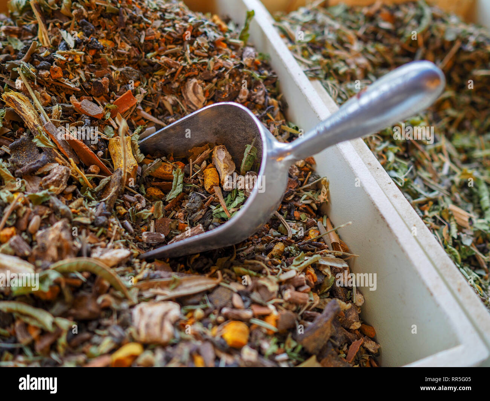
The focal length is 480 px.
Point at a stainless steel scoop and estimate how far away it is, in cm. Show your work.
Location: (277, 154)
Edge pixels: (142, 254), (443, 76)
Span in pixels = sqrt((443 - 142)^2 + (254 - 76)^2) = 350 px
Actual span: about 18.6 cm
Distance from the camera = focal length * actual span / span in pixels = 480 * 18.6 / 350 = 25.5 cm
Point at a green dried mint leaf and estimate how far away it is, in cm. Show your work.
Location: (176, 184)
Edge pixels: (171, 200), (181, 169)
Span in pixels = sqrt((181 - 171)^2 + (200 - 169)^2) = 33 px
Actual span: about 2.0 cm
Distance from the camera = focal length * actual span / span in pixels = 480 * 2.0 / 33 = 29.1 cm
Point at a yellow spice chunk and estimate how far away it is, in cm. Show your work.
Location: (119, 159)
Edge pixels: (114, 136), (134, 184)
Span in pixels = sqrt((134 - 114)^2 + (184 - 136)^2) = 52 px
Actual span: about 3.1 cm
Distance from the camera = focal length * actual span / span in pixels = 480 * 3.1 / 52 = 28.6 cm
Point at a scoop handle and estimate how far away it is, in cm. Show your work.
Location: (373, 109)
Edge pixels: (280, 157), (441, 72)
Span in pixels = sqrt((441 - 280)^2 + (157 - 72)^2) = 182 px
Actual span: about 8.4 cm
Distance from the camera = focal length * actual span / span in pixels = 480 * 8.4 / 182 = 22.2 cm
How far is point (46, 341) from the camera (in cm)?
22.1
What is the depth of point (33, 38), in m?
0.319
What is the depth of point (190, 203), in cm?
28.9
